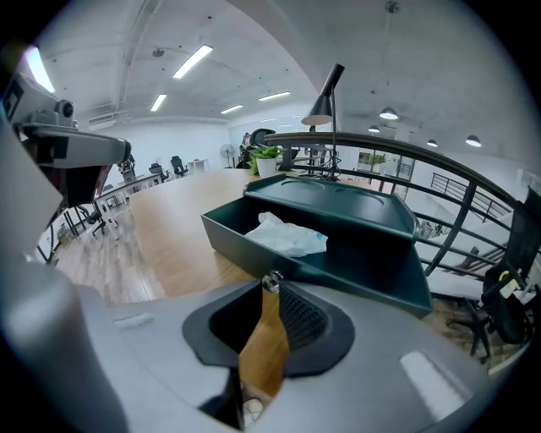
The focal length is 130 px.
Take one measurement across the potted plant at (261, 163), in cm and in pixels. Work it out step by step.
Physical size: about 14.7 cm
Edge pixels: (258, 173), (268, 146)
Size in pixels = sqrt((268 - 258)^2 + (173 - 146)^2) = 29 px
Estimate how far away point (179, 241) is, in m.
0.205
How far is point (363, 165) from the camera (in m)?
5.275
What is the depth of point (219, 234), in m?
0.143
